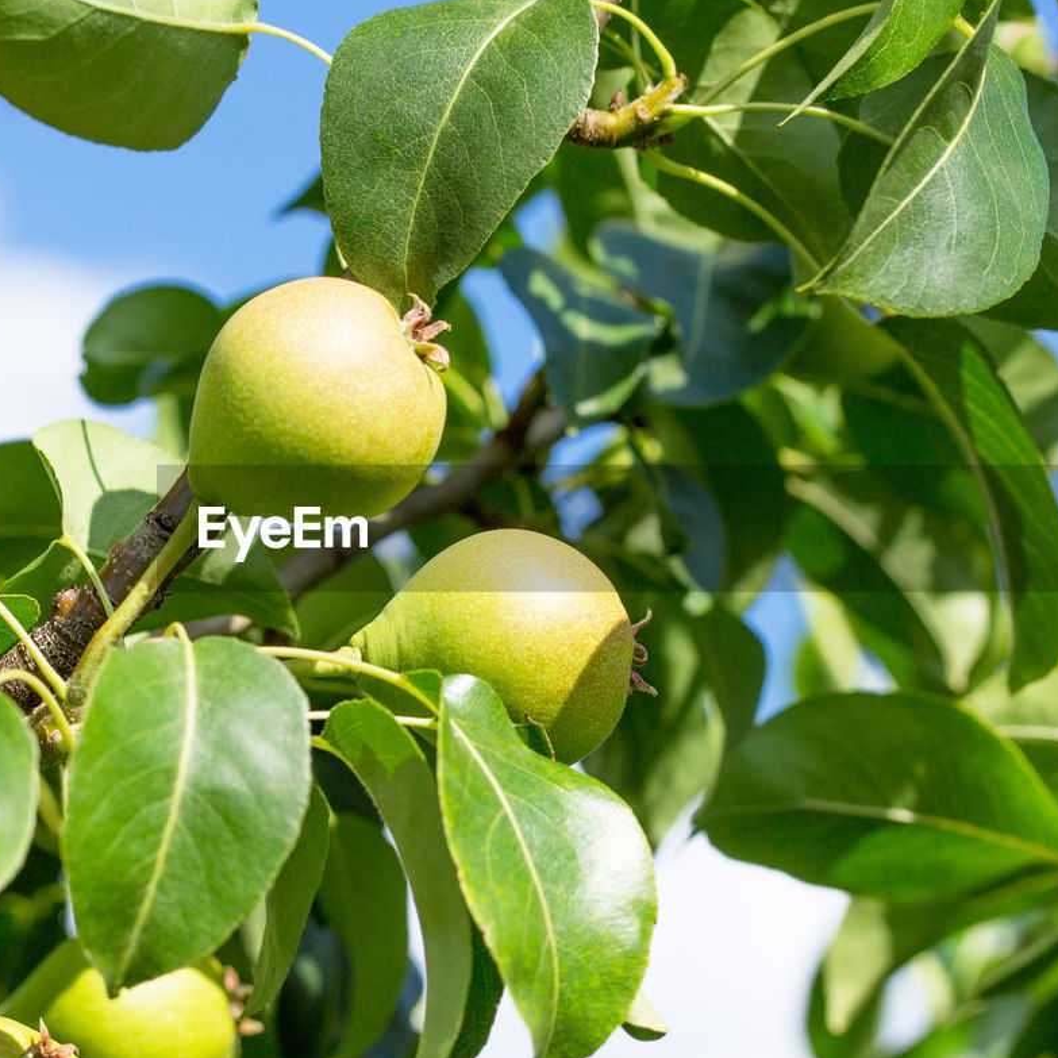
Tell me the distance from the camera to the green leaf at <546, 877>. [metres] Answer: About 0.326 m from the camera.
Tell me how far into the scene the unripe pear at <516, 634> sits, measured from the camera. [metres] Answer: Roughly 0.353 m.
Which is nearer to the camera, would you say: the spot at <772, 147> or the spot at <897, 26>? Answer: Pretty sure it's the spot at <897, 26>.
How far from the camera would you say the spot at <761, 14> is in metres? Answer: 0.472 m from the camera.
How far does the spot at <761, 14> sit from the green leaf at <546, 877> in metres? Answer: That's roughly 0.233 m.
